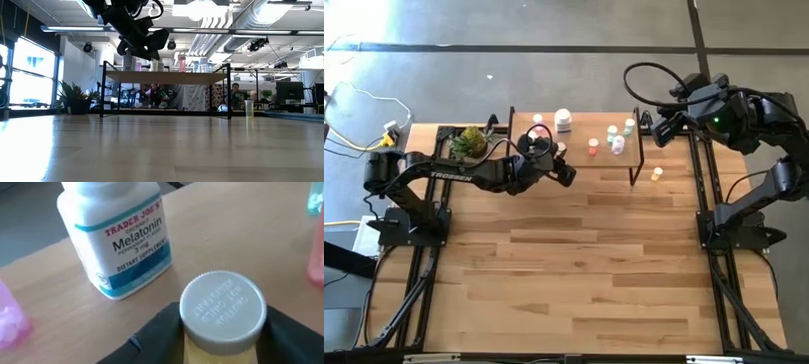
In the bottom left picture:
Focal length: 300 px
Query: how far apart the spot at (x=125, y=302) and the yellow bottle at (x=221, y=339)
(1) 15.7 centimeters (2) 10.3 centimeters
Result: 2
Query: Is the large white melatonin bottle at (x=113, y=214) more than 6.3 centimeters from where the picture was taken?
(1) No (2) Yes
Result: 2
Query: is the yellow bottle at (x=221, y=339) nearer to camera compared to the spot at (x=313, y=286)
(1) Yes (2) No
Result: 1
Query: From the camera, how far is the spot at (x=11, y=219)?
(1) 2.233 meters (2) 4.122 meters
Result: 1
